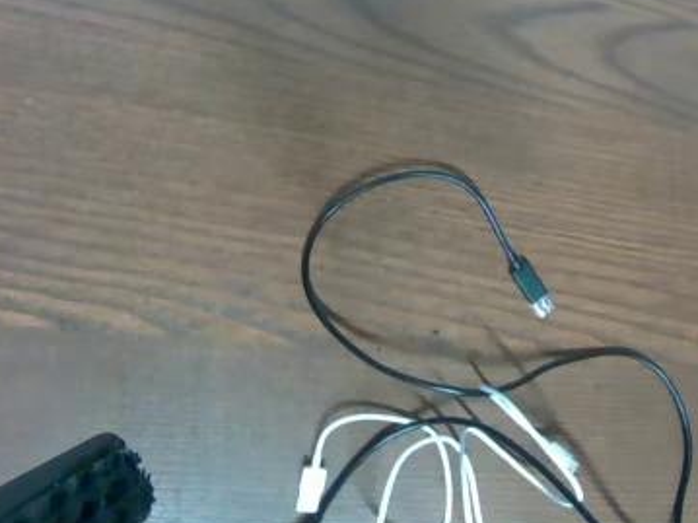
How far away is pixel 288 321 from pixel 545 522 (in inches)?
8.54

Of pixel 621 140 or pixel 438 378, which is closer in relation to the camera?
pixel 438 378

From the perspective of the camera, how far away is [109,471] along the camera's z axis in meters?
0.10

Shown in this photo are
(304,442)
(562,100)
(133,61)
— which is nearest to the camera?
(304,442)

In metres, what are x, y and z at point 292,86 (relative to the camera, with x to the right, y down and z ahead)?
(-0.037, -0.120, 0.440)

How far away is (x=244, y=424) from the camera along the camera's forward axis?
1.320ft

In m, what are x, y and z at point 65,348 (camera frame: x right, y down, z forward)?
(-0.162, 0.050, 0.399)

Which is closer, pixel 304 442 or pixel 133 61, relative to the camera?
pixel 304 442

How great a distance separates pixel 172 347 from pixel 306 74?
0.20 metres

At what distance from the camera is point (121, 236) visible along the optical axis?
1.352 ft

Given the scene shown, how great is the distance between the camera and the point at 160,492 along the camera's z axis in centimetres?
39.1

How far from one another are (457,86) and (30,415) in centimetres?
34.1

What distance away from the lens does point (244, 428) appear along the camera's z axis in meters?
0.40

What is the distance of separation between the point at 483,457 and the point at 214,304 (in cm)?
20.0

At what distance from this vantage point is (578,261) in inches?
17.48

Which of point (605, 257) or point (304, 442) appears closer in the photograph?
point (304, 442)

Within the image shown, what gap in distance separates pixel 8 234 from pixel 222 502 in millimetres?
202

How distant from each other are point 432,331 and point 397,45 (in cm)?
20.7

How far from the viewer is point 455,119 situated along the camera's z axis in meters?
0.45

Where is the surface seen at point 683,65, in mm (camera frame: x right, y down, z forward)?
(277, -164, 482)

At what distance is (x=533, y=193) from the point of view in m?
0.45

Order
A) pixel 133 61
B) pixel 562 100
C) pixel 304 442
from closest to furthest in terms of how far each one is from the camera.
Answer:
pixel 304 442 < pixel 133 61 < pixel 562 100

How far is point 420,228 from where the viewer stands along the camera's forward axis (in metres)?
0.43
